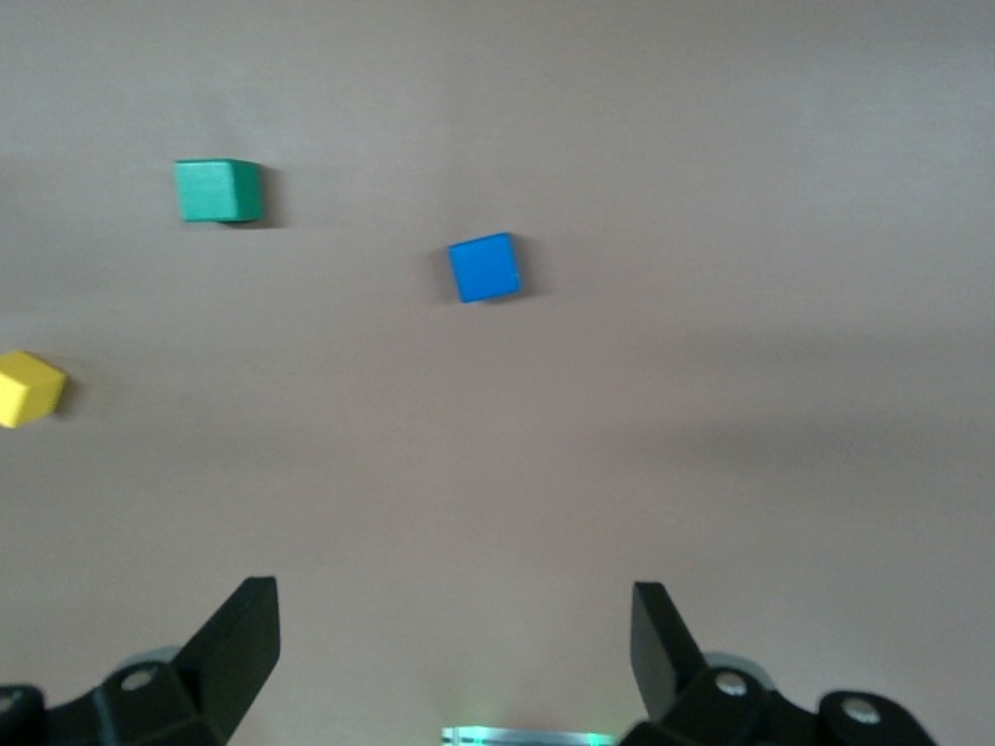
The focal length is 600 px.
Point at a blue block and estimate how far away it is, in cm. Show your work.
Position in the image: (485, 268)
Edge pixels: (455, 275), (516, 261)
Size in the image = sqrt((516 - 455)**2 + (275 - 261)**2) = 63 px
Real size ~ 5.2 cm
Depth = focal length * real size / size in the image = 600 * 5.2 / 63 = 49.5 cm
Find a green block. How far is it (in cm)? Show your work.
Position in the image: (219, 190)
Edge pixels: (218, 159), (218, 221)
Size in the image = 221 - 159 = 62 px
Real size ~ 5.0 cm
Depth = focal length * real size / size in the image = 600 * 5.0 / 62 = 48.4 cm
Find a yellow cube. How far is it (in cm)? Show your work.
Position in the image: (33, 384)
Edge pixels: (33, 356), (33, 418)
Size in the image = 418 - 356 = 62 px
Real size ~ 6.3 cm
Depth = focal length * real size / size in the image = 600 * 6.3 / 62 = 61.0 cm
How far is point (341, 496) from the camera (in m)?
0.62
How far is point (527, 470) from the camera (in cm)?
59.7
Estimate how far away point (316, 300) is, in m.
0.56
